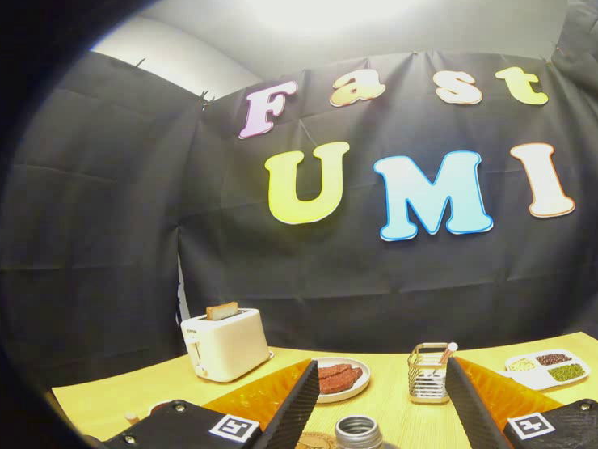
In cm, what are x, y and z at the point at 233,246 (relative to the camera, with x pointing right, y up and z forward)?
(-25.8, -8.8, 100.7)

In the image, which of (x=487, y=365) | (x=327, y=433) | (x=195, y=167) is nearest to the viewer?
(x=327, y=433)

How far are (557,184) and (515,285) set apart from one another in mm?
397

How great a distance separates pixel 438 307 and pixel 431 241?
0.218 meters

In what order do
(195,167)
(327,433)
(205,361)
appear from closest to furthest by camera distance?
(327,433)
(205,361)
(195,167)

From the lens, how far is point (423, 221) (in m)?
0.692

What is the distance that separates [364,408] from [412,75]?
3.960 feet

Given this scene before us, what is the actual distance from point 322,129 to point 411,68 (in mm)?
495

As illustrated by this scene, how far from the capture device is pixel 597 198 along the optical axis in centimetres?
41.4

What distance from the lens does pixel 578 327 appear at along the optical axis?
37.3cm

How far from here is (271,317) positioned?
0.865 m

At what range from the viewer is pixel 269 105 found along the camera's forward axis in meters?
1.138

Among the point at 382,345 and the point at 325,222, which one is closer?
the point at 382,345

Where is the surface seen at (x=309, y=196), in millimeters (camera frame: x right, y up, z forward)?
(33, 105, 887)

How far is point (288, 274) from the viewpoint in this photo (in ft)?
2.828

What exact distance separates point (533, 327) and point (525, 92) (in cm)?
97.5

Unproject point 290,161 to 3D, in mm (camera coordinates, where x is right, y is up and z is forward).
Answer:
(-42, 264, 961)

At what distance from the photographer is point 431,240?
669mm

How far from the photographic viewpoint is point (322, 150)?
90.8 cm

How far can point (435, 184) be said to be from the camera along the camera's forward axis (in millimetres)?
697

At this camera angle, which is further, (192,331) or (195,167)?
(195,167)

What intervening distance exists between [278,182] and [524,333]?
98.3 cm

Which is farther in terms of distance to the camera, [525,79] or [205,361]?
[525,79]
